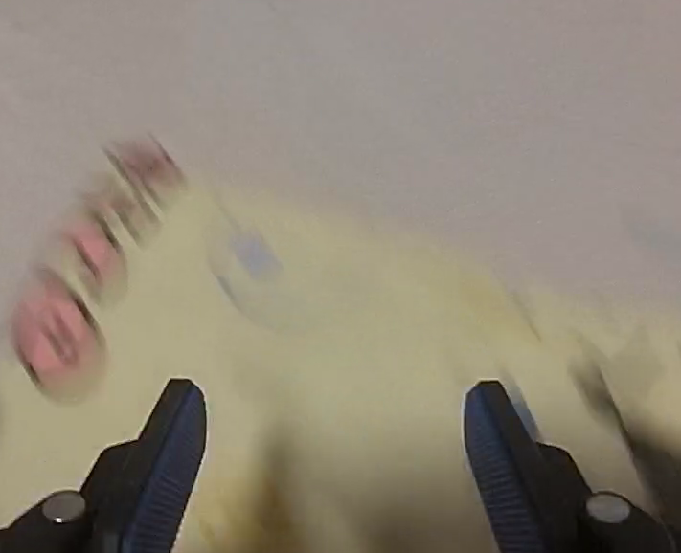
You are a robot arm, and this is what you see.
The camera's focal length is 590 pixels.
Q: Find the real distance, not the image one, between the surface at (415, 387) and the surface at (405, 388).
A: ~3 millimeters
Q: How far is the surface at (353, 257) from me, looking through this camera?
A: I'd estimate 210 millimeters.
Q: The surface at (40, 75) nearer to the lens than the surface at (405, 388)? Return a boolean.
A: false
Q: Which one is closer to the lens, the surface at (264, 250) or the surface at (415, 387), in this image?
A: The nearer one is the surface at (415, 387).
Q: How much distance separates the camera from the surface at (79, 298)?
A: Depth: 221 millimeters.
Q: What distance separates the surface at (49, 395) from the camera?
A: The surface at (49, 395) sits about 204 millimeters away.
